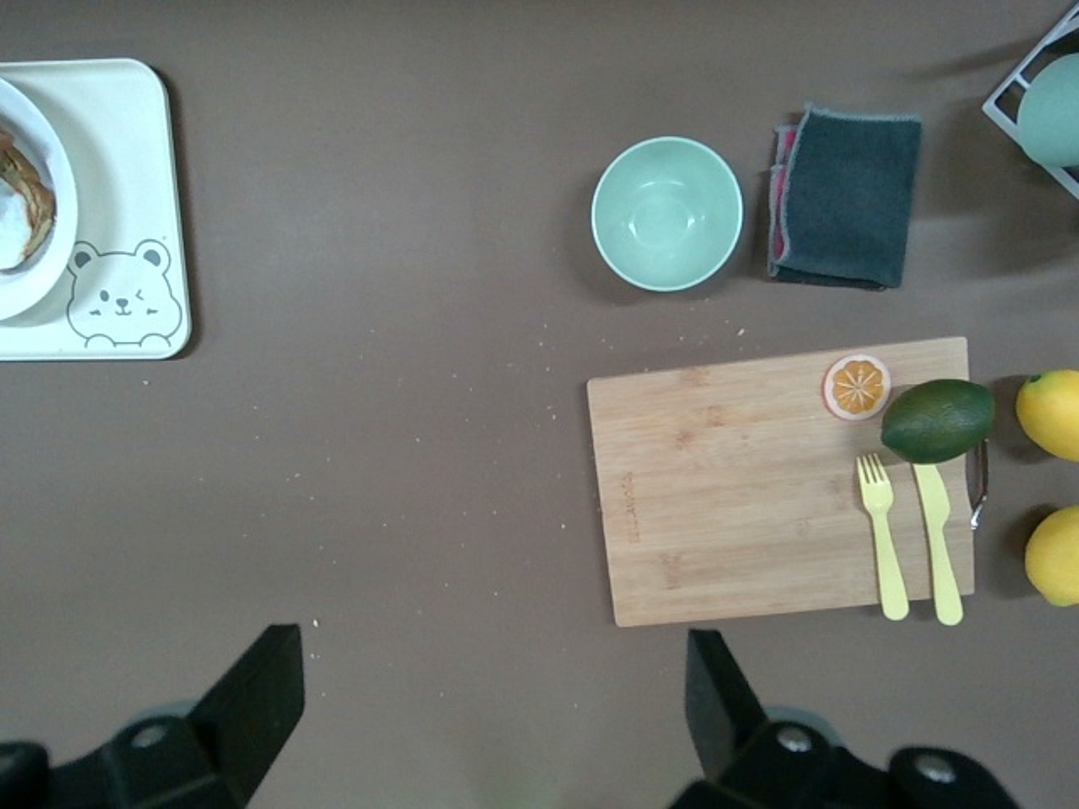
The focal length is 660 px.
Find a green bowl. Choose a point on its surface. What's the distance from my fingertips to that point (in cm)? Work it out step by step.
Where the fingertips would meet: pixel (500, 644), depth: about 16.4 cm
Green bowl: pixel (668, 198), depth: about 55.2 cm
Ahead = object depth - fingertip depth = 55.2 - 16.4 = 38.8 cm
Right of the fingertips: about 11.7 cm
Down from the fingertips: about -23.7 cm
Total distance = sqrt(ahead^2 + right^2 + down^2) = sqrt(38.8^2 + 11.7^2 + (-23.7)^2) = 46.9 cm
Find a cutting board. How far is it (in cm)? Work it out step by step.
Position in the image: (735, 518)
Edges: (775, 357), (802, 609)
Span in the image = sqrt((802 - 775)^2 + (609 - 357)^2) = 253 px
Physical span: about 23.6 cm
Depth = focal length * physical span / span in the image = 660 * 23.6 / 253 = 61.6 cm
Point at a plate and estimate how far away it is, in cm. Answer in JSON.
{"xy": [27, 285], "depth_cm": 61.9}
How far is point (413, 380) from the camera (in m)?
0.610
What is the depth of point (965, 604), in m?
0.604
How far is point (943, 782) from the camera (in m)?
0.092
